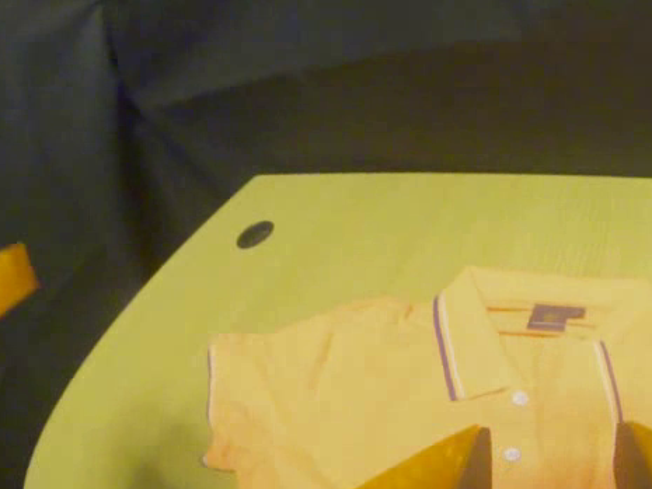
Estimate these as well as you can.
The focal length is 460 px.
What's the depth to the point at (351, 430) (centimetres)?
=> 28.5 centimetres
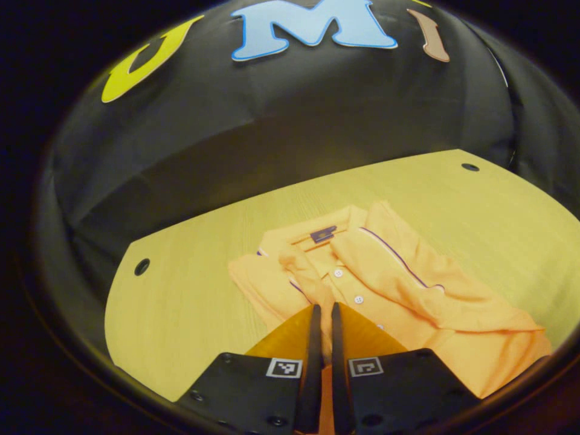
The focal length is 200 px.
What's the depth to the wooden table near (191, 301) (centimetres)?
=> 25.5 centimetres
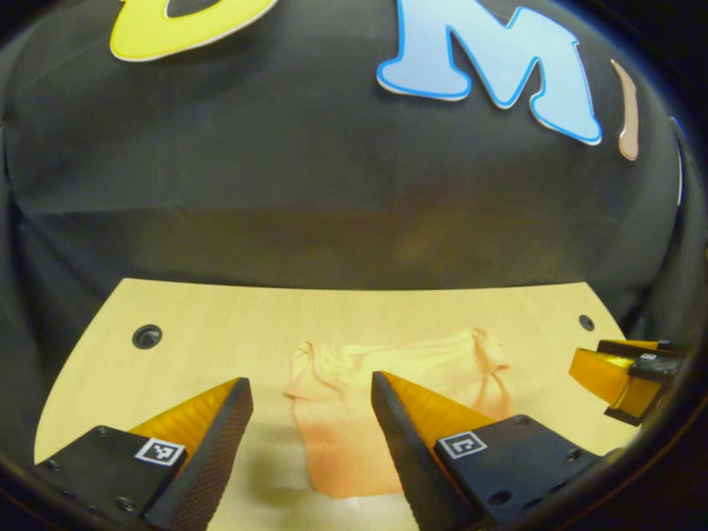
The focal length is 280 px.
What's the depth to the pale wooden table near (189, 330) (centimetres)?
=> 26.2 centimetres
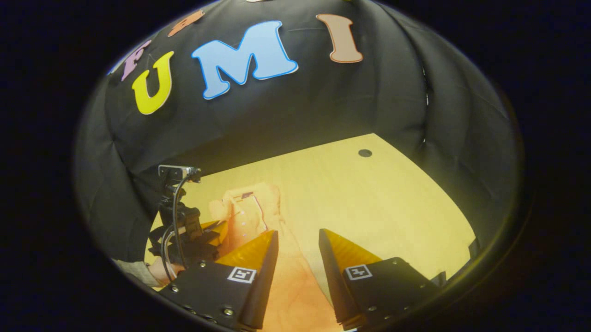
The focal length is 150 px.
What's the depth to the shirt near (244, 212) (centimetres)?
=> 40.6 centimetres
